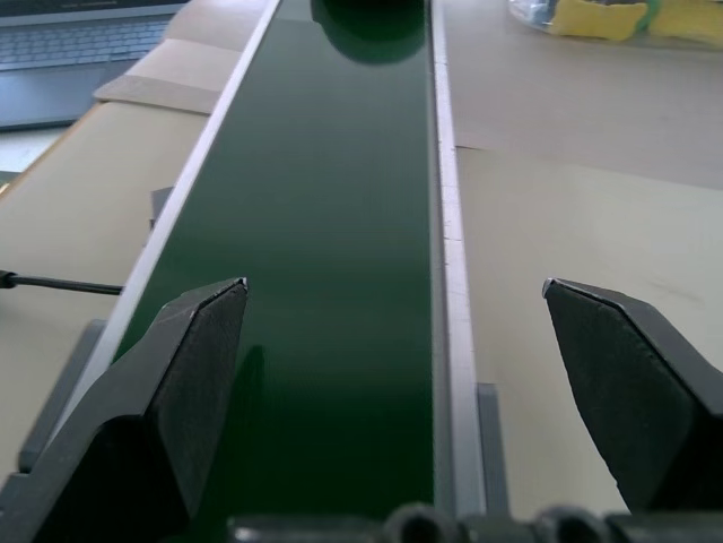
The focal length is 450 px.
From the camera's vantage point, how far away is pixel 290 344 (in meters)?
0.110

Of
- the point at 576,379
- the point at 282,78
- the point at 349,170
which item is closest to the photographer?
the point at 576,379

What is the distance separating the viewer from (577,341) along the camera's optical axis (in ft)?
0.291

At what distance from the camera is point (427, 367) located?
0.356ft

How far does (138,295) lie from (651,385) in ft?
0.388

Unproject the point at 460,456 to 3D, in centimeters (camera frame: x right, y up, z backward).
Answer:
(2.1, -3.9, -9.5)

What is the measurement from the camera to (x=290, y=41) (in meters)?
0.202

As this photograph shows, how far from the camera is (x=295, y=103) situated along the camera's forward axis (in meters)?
0.171

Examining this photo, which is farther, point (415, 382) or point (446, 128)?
point (446, 128)

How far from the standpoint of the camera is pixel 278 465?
0.091 metres

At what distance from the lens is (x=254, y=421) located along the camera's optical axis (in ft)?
0.321

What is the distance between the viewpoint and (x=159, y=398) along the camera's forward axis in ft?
0.198

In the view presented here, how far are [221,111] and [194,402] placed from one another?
5.25 inches

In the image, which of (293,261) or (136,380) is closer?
(136,380)

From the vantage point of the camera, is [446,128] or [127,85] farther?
[127,85]

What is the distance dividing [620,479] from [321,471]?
0.179 feet

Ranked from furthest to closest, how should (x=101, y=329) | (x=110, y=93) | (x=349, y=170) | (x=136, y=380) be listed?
(x=110, y=93) > (x=349, y=170) > (x=101, y=329) > (x=136, y=380)

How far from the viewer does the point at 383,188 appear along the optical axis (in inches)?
5.55

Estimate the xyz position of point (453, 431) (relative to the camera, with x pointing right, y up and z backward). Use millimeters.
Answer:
(20, -35, -98)

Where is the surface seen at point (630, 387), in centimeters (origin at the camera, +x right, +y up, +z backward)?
(4.4, -1.9, -7.2)

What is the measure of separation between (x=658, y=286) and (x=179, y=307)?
0.698 ft

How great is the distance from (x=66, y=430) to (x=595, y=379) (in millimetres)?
85

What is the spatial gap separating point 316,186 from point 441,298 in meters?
0.054
